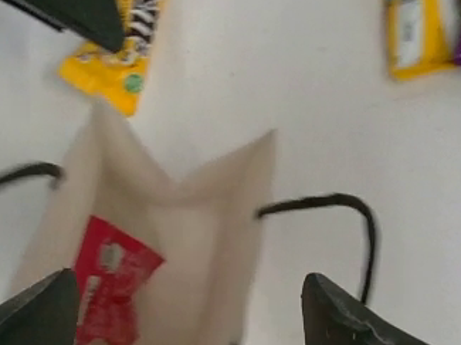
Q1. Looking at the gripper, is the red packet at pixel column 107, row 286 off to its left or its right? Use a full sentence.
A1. To bring the tool in line with the red packet at pixel column 107, row 286, nudge it left.

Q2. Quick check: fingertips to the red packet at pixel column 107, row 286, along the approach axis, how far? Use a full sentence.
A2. In the pointing direction, the distance still to close between the jaws and the red packet at pixel column 107, row 286 is 116 mm.

